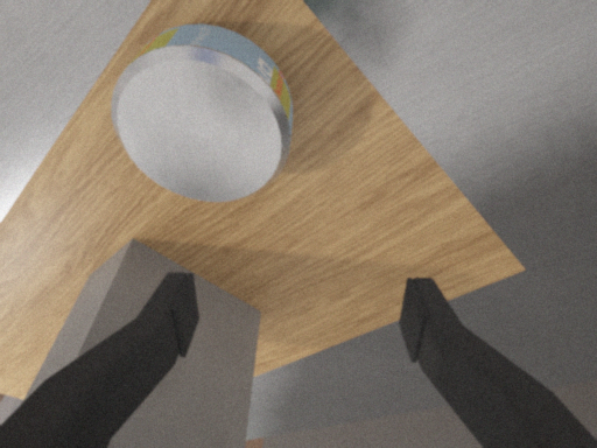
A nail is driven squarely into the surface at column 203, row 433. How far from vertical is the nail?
Roughly 90°.
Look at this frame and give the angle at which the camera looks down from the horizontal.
Roughly 45°.
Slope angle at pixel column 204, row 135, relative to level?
Roughly 0°.
